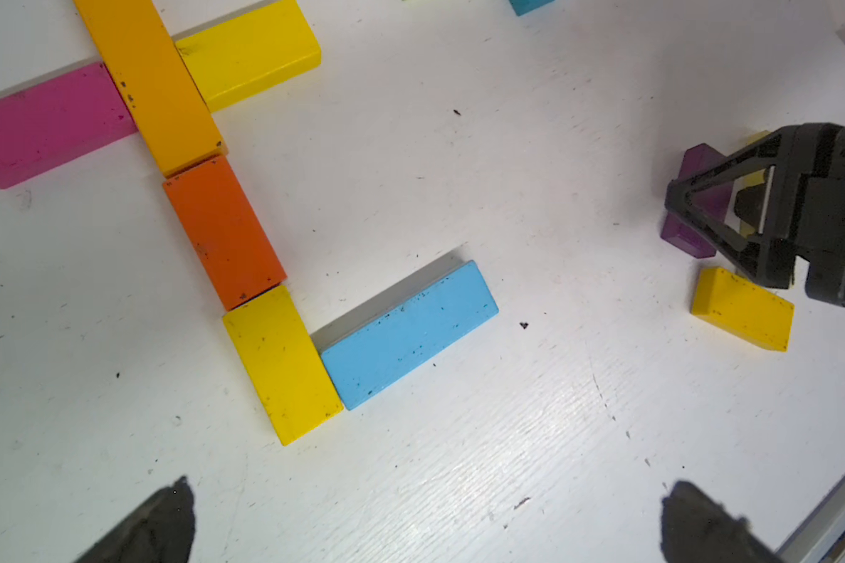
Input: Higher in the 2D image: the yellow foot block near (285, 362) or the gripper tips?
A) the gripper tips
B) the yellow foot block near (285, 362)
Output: B
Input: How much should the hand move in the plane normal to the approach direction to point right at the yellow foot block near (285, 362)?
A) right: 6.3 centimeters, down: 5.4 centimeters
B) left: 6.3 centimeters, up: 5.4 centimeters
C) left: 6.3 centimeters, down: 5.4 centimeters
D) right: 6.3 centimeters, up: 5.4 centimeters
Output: C
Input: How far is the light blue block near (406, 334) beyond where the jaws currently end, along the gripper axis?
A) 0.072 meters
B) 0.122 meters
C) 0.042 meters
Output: B
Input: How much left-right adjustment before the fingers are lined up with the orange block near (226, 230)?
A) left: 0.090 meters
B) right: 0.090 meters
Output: A
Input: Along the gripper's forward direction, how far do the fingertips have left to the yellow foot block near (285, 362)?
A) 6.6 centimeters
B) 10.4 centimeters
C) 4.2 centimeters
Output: B
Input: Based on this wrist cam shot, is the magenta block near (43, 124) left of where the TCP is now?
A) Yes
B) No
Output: A
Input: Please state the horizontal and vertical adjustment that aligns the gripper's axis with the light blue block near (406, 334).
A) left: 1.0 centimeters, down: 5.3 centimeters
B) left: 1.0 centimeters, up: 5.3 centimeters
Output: A
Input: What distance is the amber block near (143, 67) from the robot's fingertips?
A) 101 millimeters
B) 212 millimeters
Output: B
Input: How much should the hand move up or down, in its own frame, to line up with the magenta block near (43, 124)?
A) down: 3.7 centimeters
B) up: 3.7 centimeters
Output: B
